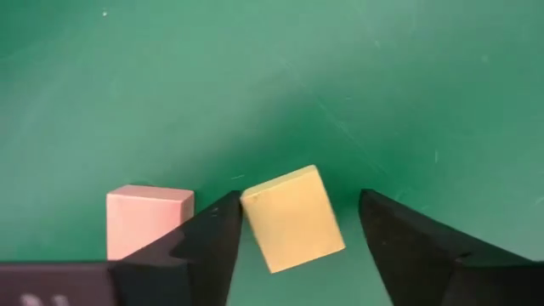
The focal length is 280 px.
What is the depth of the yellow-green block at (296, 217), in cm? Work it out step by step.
Physical size ≈ 2.8 cm
Endpoints: (253, 234), (330, 205)
Size in the image = sqrt((330 - 253)^2 + (234 - 205)^2) = 82 px
Depth = focal length * physical size / size in the image = 280 * 2.8 / 82 = 9.6 cm
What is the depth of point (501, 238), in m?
0.119
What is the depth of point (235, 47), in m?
0.113
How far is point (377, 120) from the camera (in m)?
0.114
